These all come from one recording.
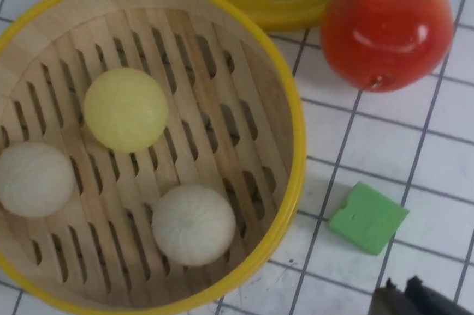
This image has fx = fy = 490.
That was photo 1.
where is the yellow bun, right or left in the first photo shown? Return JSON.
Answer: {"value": "left"}
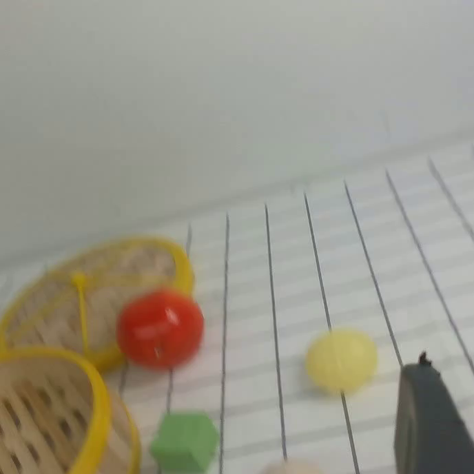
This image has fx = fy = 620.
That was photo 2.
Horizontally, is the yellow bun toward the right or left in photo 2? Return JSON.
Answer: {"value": "right"}
